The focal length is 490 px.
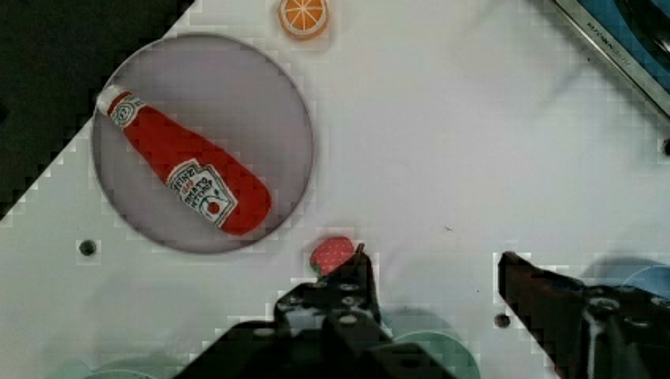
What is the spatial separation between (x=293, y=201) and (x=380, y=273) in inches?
4.73

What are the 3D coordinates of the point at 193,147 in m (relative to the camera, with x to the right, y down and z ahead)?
(-0.144, -0.035, 0.463)

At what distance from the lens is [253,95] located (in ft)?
1.66

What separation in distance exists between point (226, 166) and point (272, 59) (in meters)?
0.13

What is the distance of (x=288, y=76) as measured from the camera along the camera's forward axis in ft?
1.66

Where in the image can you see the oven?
[624,40]

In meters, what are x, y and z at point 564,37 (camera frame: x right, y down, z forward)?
(0.230, -0.154, 0.509)

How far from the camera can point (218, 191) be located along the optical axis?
45.7 centimetres

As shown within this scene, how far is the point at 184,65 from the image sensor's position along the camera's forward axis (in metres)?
0.51

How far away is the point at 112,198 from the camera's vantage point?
0.51 meters

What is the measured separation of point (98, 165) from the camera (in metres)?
0.51

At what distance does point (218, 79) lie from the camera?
50.6 centimetres

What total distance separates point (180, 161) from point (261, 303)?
17.3cm

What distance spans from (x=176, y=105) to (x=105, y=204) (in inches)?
5.05

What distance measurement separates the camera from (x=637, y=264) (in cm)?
51.7
